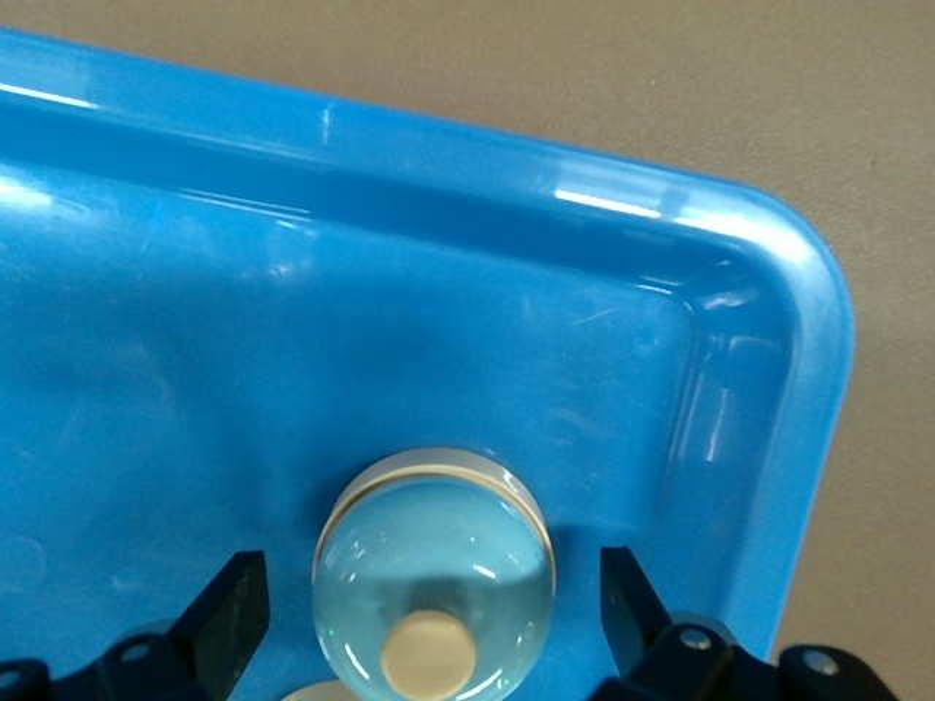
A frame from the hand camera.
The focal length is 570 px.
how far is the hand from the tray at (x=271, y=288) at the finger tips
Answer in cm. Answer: Approximately 8.9 cm
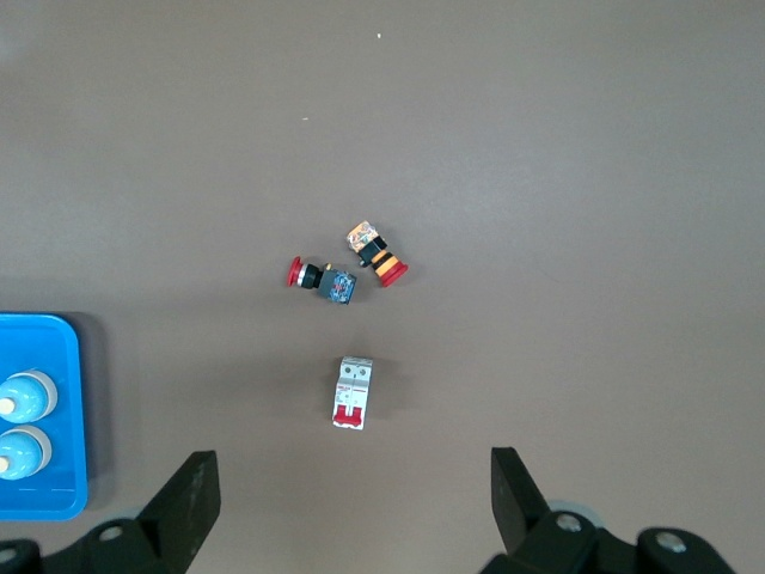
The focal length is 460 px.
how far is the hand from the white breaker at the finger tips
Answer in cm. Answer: Approximately 35.9 cm
